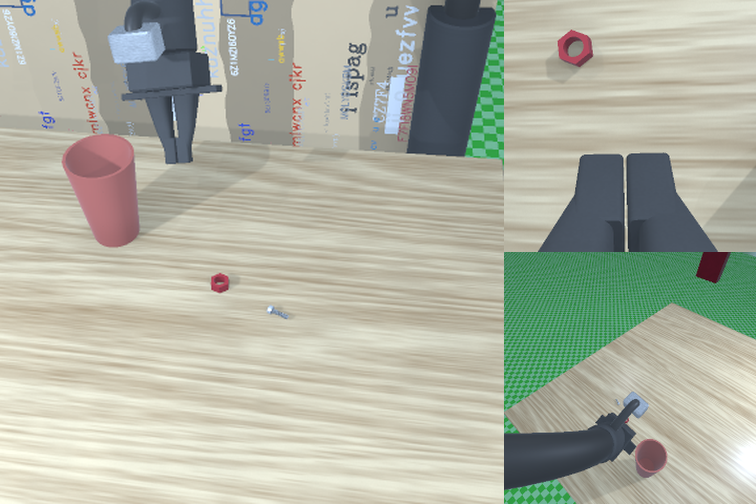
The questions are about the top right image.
Question: Can you tell if the point at (537, 68) is closer to the camera than the point at (594, 179)?
Answer: No.

Question: From this vantage point, how far off is the nut seen at (568, 42), in centimeters?
Answer: 21.1 centimeters.

Question: The point at (560, 75) — depth, in centimeters?
Answer: 21.5 centimeters.

Question: distance from the point at (594, 179) to the nut seen at (568, 42), in centimeters?
Answer: 13.0 centimeters.

Question: what is distance of the point at (683, 28) to the camera
Report lengths in centimeters.
Answer: 20.7 centimeters.

Question: Find the distance between the point at (561, 90) and the camera. Report lengths in centimeters.
Answer: 21.5 centimeters.

